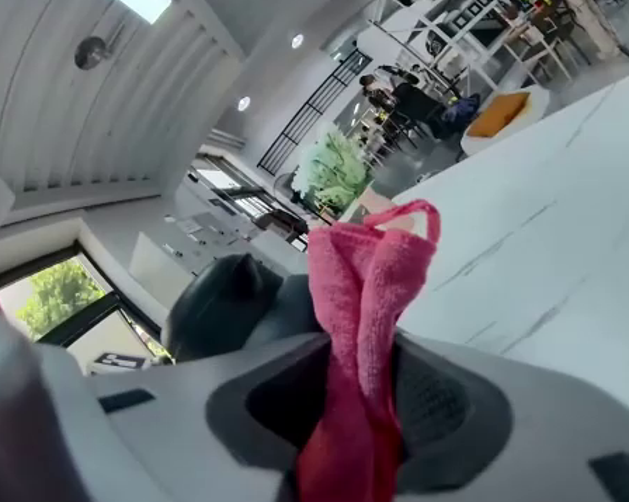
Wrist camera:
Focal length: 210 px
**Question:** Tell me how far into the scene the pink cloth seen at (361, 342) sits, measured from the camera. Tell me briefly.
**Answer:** The pink cloth seen at (361, 342) lies at roughly 89mm from the camera.

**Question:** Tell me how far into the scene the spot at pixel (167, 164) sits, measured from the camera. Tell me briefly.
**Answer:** The spot at pixel (167, 164) lies at roughly 2396mm from the camera.

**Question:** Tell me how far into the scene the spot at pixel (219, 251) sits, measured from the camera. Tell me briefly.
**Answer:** The spot at pixel (219, 251) lies at roughly 1785mm from the camera.

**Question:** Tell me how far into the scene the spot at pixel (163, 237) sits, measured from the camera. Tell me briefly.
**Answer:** The spot at pixel (163, 237) lies at roughly 1465mm from the camera.

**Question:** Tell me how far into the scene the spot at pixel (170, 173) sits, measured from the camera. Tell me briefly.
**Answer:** The spot at pixel (170, 173) lies at roughly 2456mm from the camera.

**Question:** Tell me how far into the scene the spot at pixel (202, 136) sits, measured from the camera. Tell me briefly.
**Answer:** The spot at pixel (202, 136) lies at roughly 2325mm from the camera.

